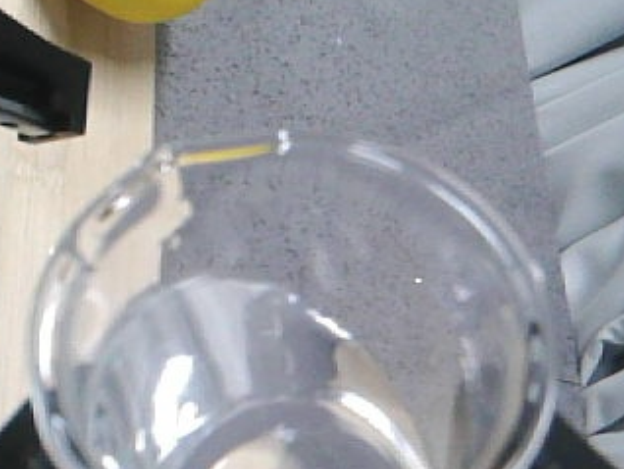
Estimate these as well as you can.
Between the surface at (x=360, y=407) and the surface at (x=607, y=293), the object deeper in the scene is the surface at (x=607, y=293).
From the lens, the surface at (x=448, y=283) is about 10.7 cm away.
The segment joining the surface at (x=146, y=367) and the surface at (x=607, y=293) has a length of 48.3 cm.
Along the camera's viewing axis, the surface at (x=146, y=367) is 12.0 cm out.
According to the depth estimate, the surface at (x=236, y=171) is 11.3 cm from the camera.
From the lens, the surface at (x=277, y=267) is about 12.3 cm away.
